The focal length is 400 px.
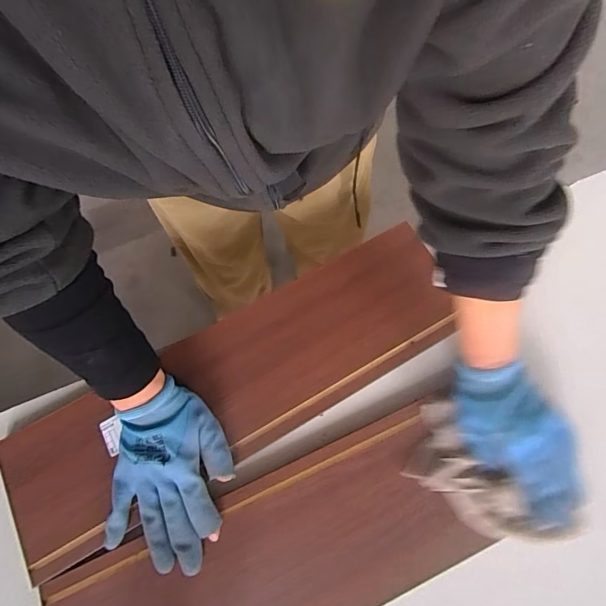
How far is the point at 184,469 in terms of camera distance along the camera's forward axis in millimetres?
425

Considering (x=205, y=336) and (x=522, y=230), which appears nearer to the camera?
(x=522, y=230)

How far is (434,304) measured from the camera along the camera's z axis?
481 millimetres

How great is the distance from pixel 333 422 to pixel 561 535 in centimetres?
25.1

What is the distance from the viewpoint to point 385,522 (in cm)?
42.7

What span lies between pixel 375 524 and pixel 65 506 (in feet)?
1.10

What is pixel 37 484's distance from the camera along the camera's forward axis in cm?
46.8

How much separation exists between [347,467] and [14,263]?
0.37 meters

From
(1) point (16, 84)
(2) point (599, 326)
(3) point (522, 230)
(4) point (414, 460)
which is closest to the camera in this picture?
(1) point (16, 84)

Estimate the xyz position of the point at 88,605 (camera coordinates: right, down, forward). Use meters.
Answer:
(-0.214, 0.303, 0.433)

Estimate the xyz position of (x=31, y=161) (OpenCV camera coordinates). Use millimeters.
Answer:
(-159, -84, 239)

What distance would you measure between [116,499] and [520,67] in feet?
1.68

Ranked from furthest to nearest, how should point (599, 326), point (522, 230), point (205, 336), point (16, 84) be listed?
1. point (599, 326)
2. point (205, 336)
3. point (522, 230)
4. point (16, 84)

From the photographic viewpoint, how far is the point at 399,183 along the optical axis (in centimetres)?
129.7

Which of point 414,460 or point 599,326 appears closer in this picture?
point 414,460

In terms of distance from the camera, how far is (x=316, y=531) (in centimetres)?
42.9

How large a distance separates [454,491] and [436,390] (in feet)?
0.35

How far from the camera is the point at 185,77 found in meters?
0.21

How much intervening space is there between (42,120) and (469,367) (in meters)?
0.41

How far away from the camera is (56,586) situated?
438 mm

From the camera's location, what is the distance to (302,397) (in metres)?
0.47

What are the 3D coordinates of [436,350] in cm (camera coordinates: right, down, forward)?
(16.3, 5.6, 47.4)

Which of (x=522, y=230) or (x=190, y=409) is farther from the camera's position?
(x=190, y=409)
